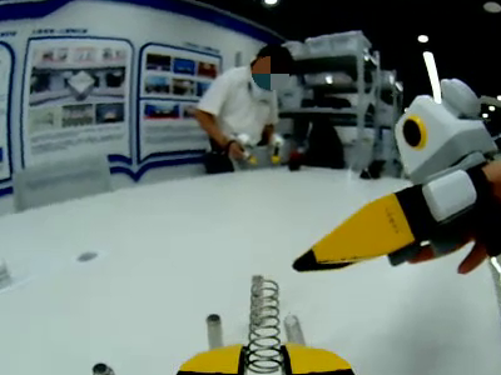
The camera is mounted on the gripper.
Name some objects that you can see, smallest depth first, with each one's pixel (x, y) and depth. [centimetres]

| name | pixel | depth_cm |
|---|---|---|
| metal spring cylinder | [213, 320] | 19.5 |
| metal spring cylinder | [292, 325] | 25.4 |
| grey mesh chair | [41, 185] | 76.7 |
| white plastic bin | [347, 41] | 193.8 |
| white plastic bin | [297, 49] | 230.2 |
| white plastic bin | [291, 98] | 254.2 |
| white plastic bin | [386, 114] | 300.9 |
| white plastic bin | [330, 78] | 347.6 |

